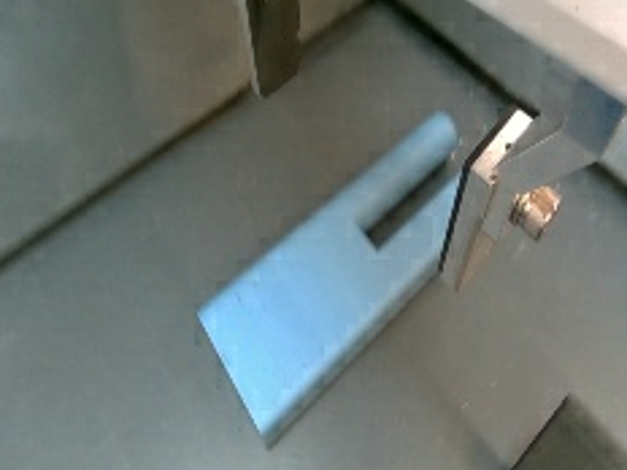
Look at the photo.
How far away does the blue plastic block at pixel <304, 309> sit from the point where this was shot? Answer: 179mm.
